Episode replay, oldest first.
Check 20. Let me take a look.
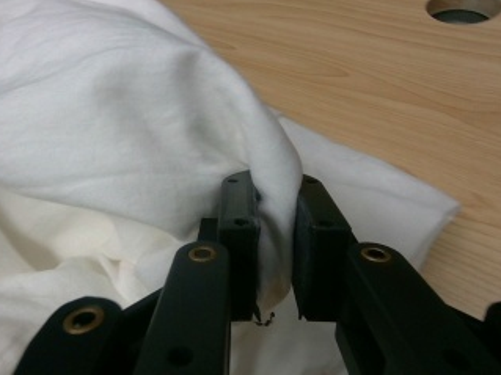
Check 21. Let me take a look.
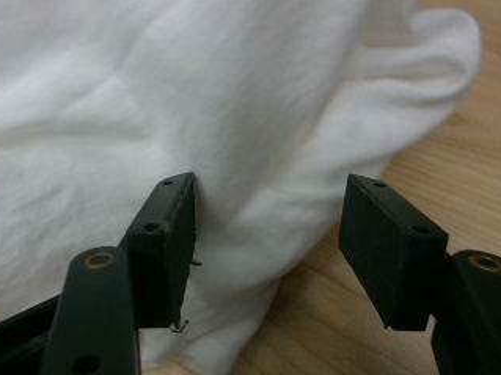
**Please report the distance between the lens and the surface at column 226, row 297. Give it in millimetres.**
I'd say 96 mm.

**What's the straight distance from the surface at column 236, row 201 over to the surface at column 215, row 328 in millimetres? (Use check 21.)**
It comes to 36 mm.

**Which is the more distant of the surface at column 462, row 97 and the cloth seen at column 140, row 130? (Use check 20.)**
The surface at column 462, row 97.

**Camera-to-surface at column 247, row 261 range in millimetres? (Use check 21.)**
The depth is 99 mm.

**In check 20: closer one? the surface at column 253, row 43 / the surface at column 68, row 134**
That would be the surface at column 68, row 134.

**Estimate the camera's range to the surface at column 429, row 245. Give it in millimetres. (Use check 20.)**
It's roughly 163 mm from the lens.

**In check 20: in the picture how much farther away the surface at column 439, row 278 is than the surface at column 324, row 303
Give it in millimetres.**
It's 77 mm farther away.

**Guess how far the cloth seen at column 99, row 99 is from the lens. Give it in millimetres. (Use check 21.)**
Approximately 99 mm.

